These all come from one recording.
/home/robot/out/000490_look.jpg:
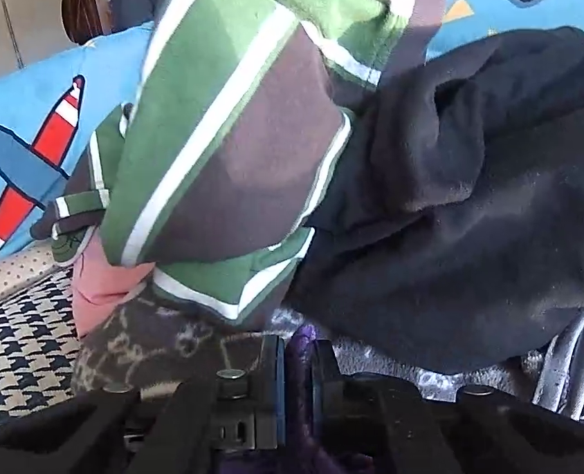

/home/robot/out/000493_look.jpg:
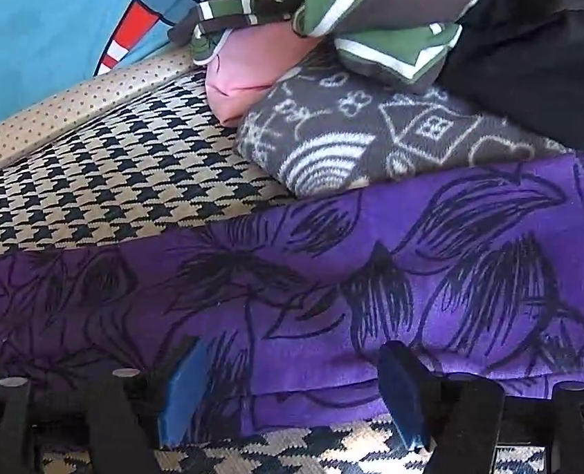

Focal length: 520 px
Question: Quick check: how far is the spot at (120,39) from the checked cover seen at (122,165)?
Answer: about 168 millimeters

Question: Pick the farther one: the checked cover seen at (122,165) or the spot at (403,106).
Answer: the checked cover seen at (122,165)

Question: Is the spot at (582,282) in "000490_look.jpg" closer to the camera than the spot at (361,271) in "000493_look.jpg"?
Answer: yes

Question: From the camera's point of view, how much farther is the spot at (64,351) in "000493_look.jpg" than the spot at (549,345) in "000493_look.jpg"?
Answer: about 47 millimeters

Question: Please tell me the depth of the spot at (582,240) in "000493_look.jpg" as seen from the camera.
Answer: about 180 millimeters

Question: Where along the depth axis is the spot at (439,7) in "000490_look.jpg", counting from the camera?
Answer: about 176 millimeters

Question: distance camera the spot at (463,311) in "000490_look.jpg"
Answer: about 177 millimeters

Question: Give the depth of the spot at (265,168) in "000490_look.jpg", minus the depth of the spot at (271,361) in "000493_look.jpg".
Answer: -31 millimeters

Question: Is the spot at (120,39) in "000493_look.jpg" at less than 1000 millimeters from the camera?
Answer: yes

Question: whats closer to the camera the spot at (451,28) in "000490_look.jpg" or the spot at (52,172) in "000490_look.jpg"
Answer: the spot at (451,28) in "000490_look.jpg"

